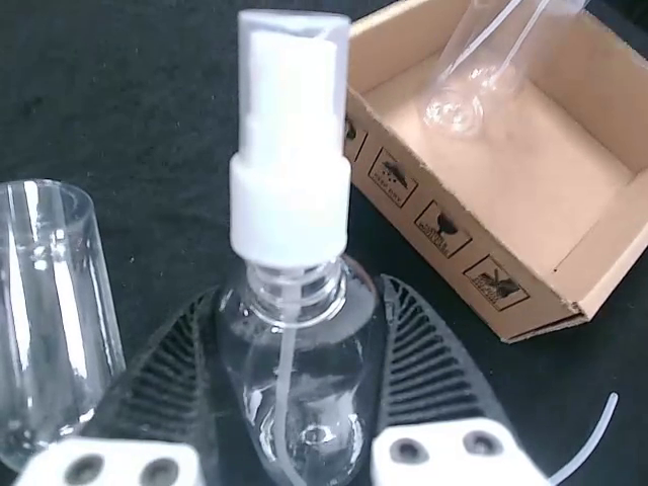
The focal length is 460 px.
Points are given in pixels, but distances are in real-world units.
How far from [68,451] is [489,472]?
0.216ft

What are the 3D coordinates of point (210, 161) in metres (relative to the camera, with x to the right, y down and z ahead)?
(-0.053, -0.038, 0.225)

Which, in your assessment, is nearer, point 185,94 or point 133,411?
point 133,411

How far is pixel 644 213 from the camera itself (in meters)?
0.204

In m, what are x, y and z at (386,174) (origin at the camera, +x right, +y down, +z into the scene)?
(0.030, -0.029, 0.206)

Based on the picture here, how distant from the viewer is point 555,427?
19.6 cm

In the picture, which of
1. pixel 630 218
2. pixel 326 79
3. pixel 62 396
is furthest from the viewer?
pixel 630 218

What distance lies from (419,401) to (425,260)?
142 millimetres

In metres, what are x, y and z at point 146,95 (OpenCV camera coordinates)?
(-0.088, -0.073, 0.235)

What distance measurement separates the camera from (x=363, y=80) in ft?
0.794

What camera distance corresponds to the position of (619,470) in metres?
0.193

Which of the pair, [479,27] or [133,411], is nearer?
[133,411]

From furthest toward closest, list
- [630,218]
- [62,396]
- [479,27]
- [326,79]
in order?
1. [479,27]
2. [630,218]
3. [62,396]
4. [326,79]

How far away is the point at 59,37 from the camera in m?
0.241

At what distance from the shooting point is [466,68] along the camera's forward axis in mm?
271

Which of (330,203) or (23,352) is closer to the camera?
(330,203)

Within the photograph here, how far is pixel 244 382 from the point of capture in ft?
0.338

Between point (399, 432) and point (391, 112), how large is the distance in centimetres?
20.7

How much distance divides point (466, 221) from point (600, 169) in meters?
0.135

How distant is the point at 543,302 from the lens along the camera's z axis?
17.3cm

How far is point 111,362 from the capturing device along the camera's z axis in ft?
0.564

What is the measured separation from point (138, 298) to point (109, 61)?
13.1 centimetres

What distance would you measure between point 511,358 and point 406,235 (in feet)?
0.237
